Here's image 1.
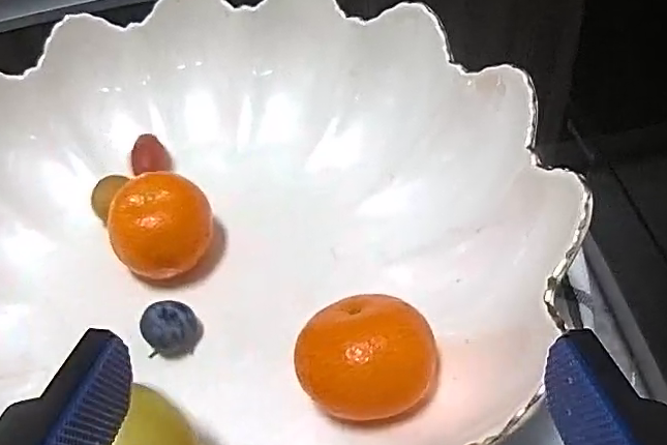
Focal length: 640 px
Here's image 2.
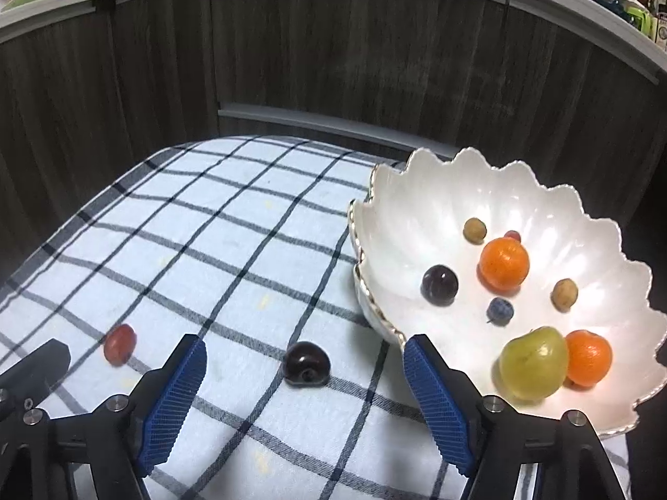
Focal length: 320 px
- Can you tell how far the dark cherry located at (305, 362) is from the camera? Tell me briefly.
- Approximately 17.9 cm.
